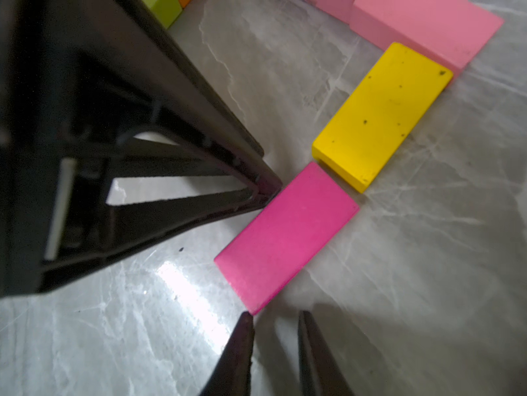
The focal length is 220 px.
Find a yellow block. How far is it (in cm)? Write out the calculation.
Position in the image: (395, 94)
Opposite edges: (353, 92), (408, 134)
Size in the image = sqrt((408 - 353)**2 + (134 - 92)**2) = 69 px
Physical size ~ 2.9 cm
Depth = focal length * physical size / size in the image = 220 * 2.9 / 69 = 9.2 cm
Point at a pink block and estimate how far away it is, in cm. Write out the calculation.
Position in the image: (272, 249)
Opposite edges: (233, 288), (337, 184)
Size in the image = sqrt((337 - 233)**2 + (288 - 184)**2) = 147 px
Physical size ~ 5.9 cm
Depth = focal length * physical size / size in the image = 220 * 5.9 / 147 = 8.8 cm
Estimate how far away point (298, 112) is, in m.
0.120
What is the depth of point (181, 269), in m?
0.114
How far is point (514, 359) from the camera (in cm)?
8.4
